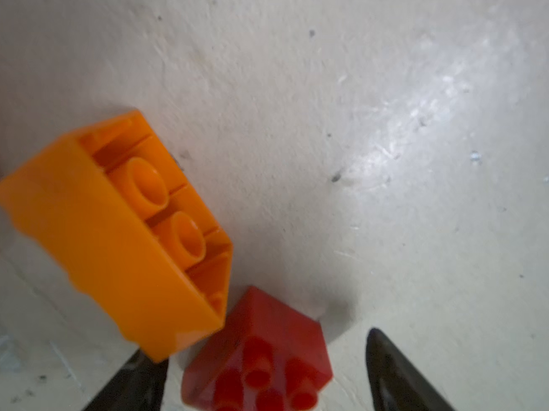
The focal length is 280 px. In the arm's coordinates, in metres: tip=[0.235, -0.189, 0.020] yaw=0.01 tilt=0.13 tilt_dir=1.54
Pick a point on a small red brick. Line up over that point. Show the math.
Small red brick: pixel (257, 367)
Where the gripper would land: (263, 343)
Gap right in the picture ≈ -0.002 m
Gap up in the picture ≈ 0.006 m, after correcting for the viewing angle (in raw pixels, the point is below the landing spot)
Picture right, in the arm's axes = (cos(yaw), sin(yaw)) = (cos(0.01), sin(0.01)) = (1.000, 0.010)
Picture up, in the arm's axes = (-sin(yaw), cos(yaw)) = (-0.010, 1.000)
Move = gap right · picture right + gap up · picture up = -0.002 · (1.000, 0.010) + 0.006 · (-0.010, 1.000) = (-0.002, 0.006) m
Target = tip + move = (0.235, -0.189) + (-0.002, 0.006) = (0.233, -0.183) m
Distance to move = √((-0.002)² + 0.006²) = 0.006 m
Lined up to begin with (within 0.02 m)? 0.006 < 0.02, so yes
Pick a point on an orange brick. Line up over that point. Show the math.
Orange brick: pixel (114, 234)
Where the gripper would land: (263, 343)
Gap right in the picture ≈ -0.029 m
Gap up in the picture ≈ 0.051 m
Picture right, in the arm's axes = (cos(yaw), sin(yaw)) = (cos(0.01), sin(0.01)) = (1.000, 0.010)
Picture up, in the arm's axes = (-sin(yaw), cos(yaw)) = (-0.010, 1.000)
Move = gap right · picture right + gap up · picture up = -0.029 · (1.000, 0.010) + 0.051 · (-0.010, 1.000) = (-0.030, 0.051) m
Target = tip + move = (0.235, -0.189) + (-0.030, 0.051) = (0.205, -0.138) m
Distance to move = √((-0.030)² + 0.051²) = 0.059 m
Lined up to begin with (within 0.02 m)? 0.059 ≥ 0.02, so no
